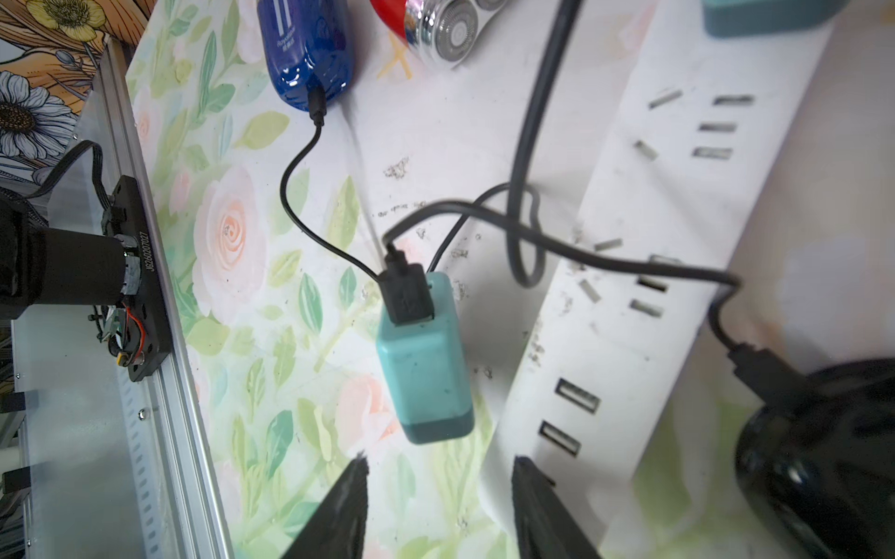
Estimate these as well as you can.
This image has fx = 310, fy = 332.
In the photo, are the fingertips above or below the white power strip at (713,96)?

Below.

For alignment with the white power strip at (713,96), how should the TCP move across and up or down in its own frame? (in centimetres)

Right by 7.3 cm, up by 9.4 cm.

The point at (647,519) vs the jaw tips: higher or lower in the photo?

Lower.

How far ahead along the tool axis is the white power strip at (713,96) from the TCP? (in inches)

1.4 in.

